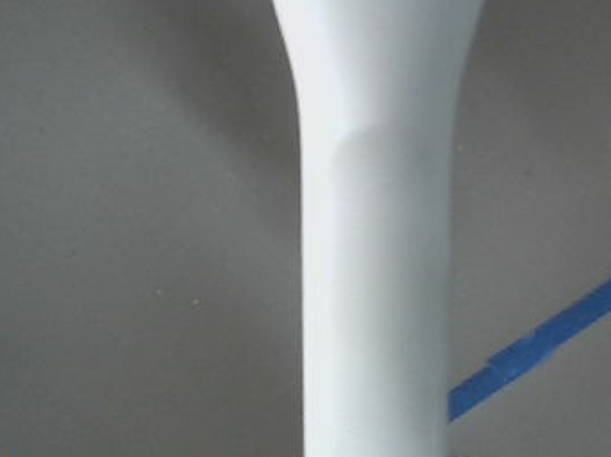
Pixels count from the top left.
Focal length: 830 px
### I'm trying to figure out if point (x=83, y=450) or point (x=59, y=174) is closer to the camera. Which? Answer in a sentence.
Of point (x=83, y=450) and point (x=59, y=174), the lower depth value goes to point (x=59, y=174).

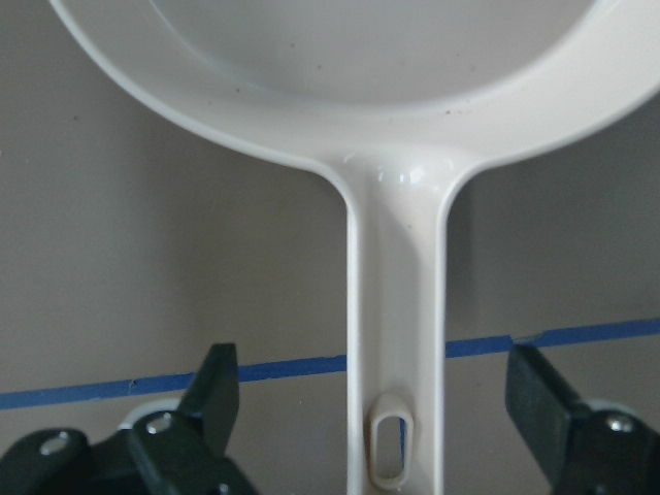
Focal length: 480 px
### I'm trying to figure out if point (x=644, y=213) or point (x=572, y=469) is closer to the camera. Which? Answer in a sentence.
Of point (x=644, y=213) and point (x=572, y=469), the lower depth value goes to point (x=572, y=469).

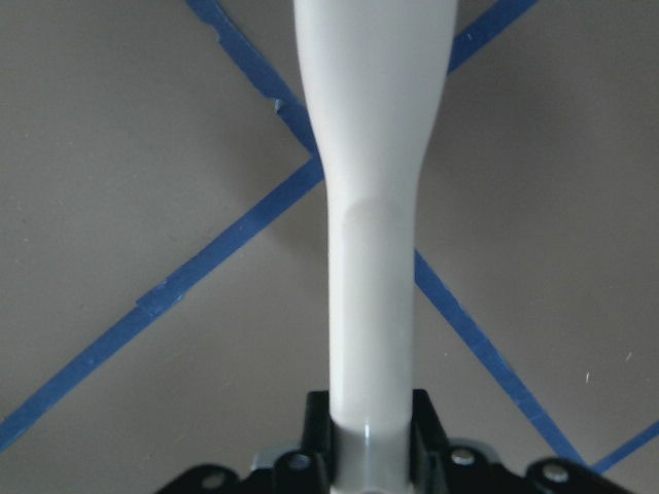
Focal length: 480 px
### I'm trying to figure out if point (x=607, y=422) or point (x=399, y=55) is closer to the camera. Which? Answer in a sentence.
Of point (x=607, y=422) and point (x=399, y=55), the lower depth value goes to point (x=399, y=55).

